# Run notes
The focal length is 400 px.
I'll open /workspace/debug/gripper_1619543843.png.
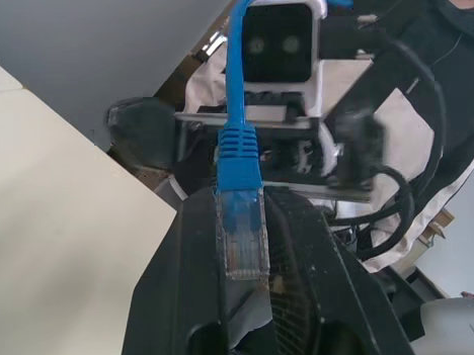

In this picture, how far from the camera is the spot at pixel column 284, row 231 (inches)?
The spot at pixel column 284, row 231 is at a depth of 3.0 inches.
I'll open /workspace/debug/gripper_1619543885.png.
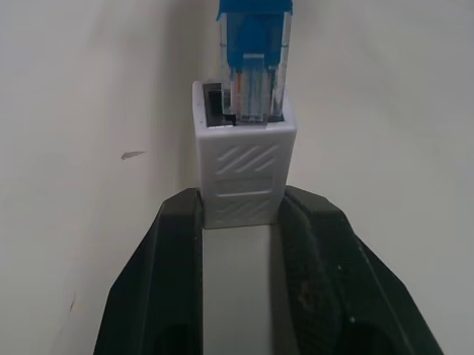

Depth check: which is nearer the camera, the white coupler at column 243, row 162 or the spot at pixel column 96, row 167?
In this photo, of the white coupler at column 243, row 162 and the spot at pixel column 96, row 167, the one closer to the camera is the white coupler at column 243, row 162.
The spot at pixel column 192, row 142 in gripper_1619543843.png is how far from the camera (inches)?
The camera sees the spot at pixel column 192, row 142 in gripper_1619543843.png at a depth of 7.7 inches.
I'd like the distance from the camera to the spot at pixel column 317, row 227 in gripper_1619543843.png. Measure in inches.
Looking through the camera, the spot at pixel column 317, row 227 in gripper_1619543843.png is about 3.1 inches away.
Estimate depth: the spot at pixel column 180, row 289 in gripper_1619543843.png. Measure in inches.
The distance from the camera to the spot at pixel column 180, row 289 in gripper_1619543843.png is 2.5 inches.
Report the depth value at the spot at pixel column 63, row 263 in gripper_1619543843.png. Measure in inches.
Seen from the camera, the spot at pixel column 63, row 263 in gripper_1619543843.png lies at a depth of 15.0 inches.
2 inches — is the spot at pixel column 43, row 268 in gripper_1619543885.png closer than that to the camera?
no
